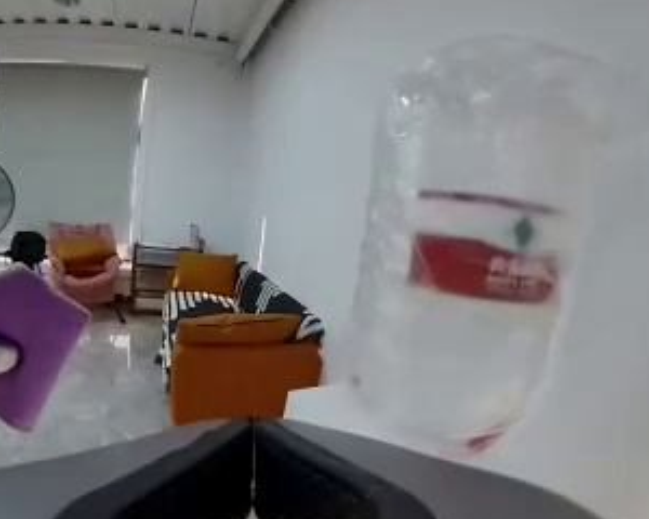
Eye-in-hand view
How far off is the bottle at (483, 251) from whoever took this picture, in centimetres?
30.1 centimetres
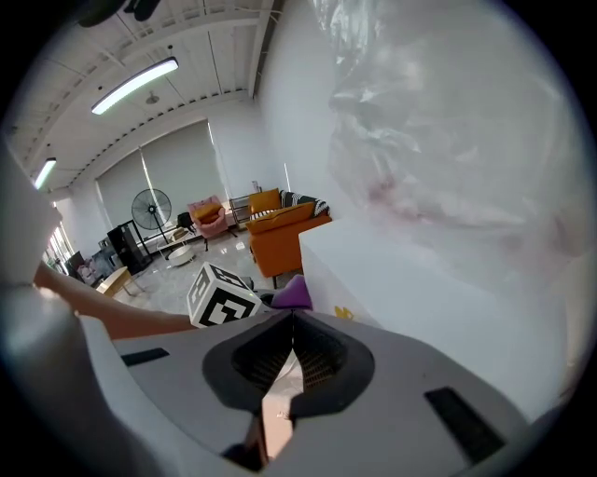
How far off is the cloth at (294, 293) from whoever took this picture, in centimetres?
24.2 centimetres
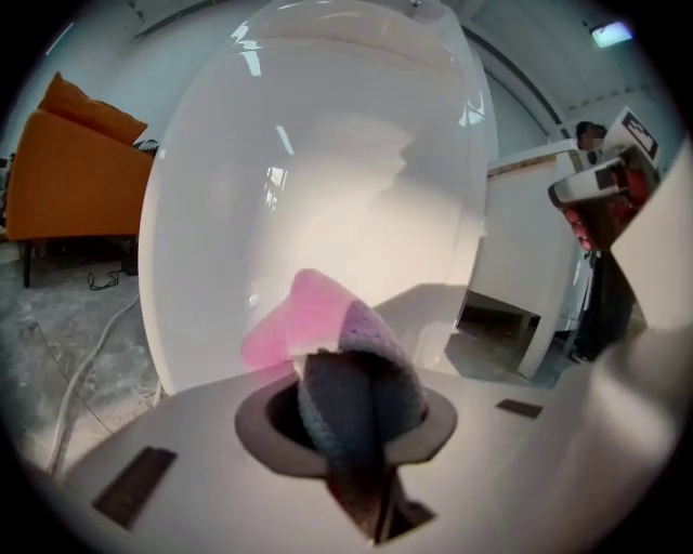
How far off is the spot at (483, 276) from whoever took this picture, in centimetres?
57.7 centimetres
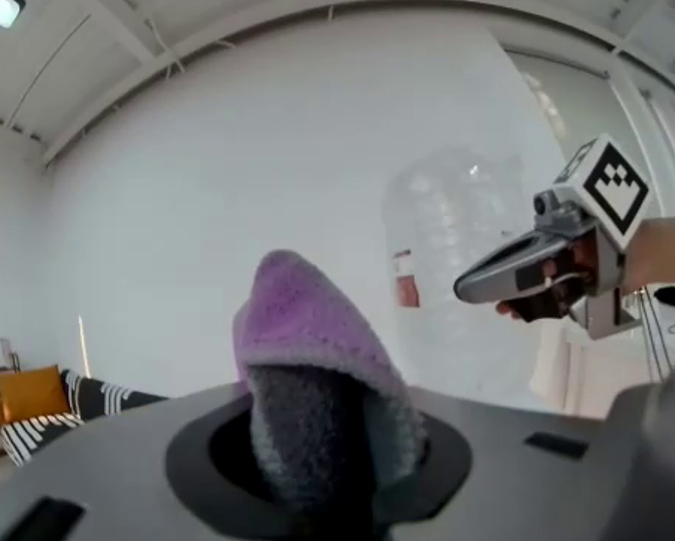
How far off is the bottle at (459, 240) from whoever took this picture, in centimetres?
33.5 centimetres
